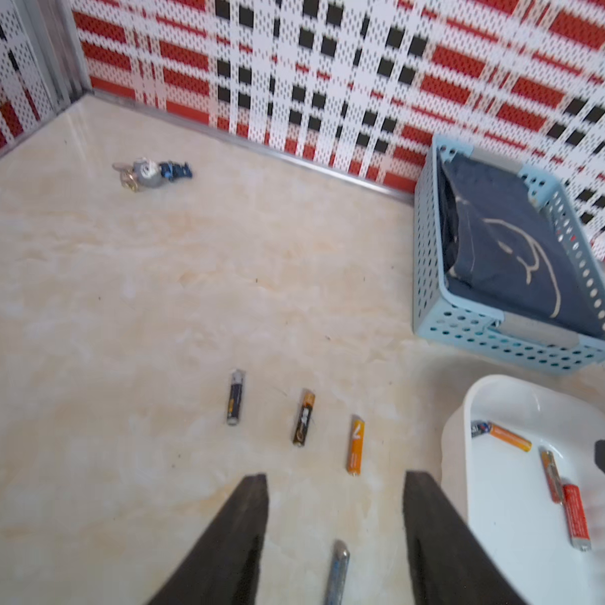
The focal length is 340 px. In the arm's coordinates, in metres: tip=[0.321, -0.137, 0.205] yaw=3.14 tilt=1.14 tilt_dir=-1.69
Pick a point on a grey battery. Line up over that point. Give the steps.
Grey battery: at (337, 571)
Where the gripper would land: (264, 545)
Offset right in the picture ≈ 0.054 m
Offset up in the picture ≈ -0.015 m
Picture right, in the arm's axes = (cos(yaw), sin(yaw)) = (cos(3.14), sin(3.14)) = (-1.000, 0.002)
Picture up, in the arm's axes = (-sin(yaw), cos(yaw)) = (-0.002, -1.000)
Move = offset right × picture right + offset up × picture up = 0.054 × (-1.000, 0.002) + (-0.015) × (-0.002, -1.000) = (-0.054, 0.015) m
Goal = tip + move = (0.321, -0.137) + (-0.054, 0.015) = (0.267, -0.122) m
Distance to move = √((-0.054)² + 0.015²) = 0.056 m
Lined up before moving (within 0.02 m)? 0.056 ≥ 0.02, so no
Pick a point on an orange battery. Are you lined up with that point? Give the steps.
Orange battery: at (356, 444)
Where the gripper would land: (264, 545)
Offset right in the picture ≈ 0.071 m
Offset up in the picture ≈ 0.069 m
Picture right, in the arm's axes = (cos(yaw), sin(yaw)) = (cos(3.14), sin(3.14)) = (-1.000, 0.002)
Picture up, in the arm's axes = (-sin(yaw), cos(yaw)) = (-0.002, -1.000)
Move = offset right × picture right + offset up × picture up = 0.071 × (-1.000, 0.002) + 0.069 × (-0.002, -1.000) = (-0.071, -0.069) m
Goal = tip + move = (0.321, -0.137) + (-0.071, -0.069) = (0.250, -0.206) m
Distance to move = √((-0.071)² + (-0.069)²) = 0.099 m
Lined up (within 0.02 m)? 0.099 ≥ 0.02, so no
